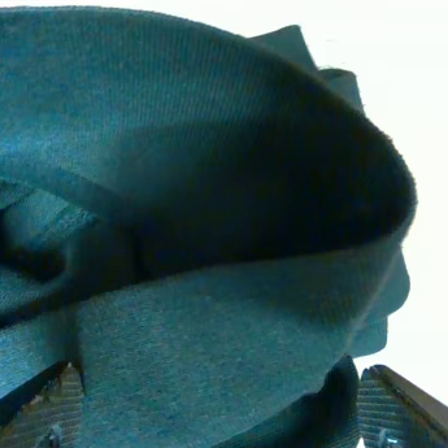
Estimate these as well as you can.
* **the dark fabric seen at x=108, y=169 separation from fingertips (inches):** 3.5
